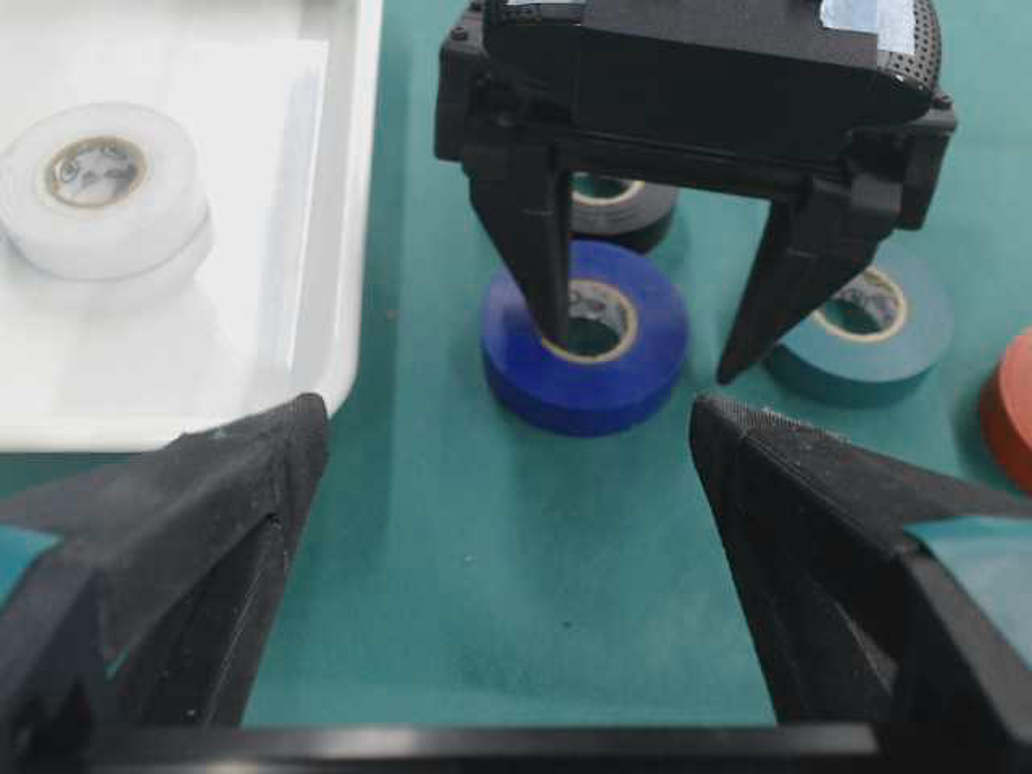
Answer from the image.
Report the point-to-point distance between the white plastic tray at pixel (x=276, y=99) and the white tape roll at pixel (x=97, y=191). 9 cm.
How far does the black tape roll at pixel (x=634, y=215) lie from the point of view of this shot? 39 cm.
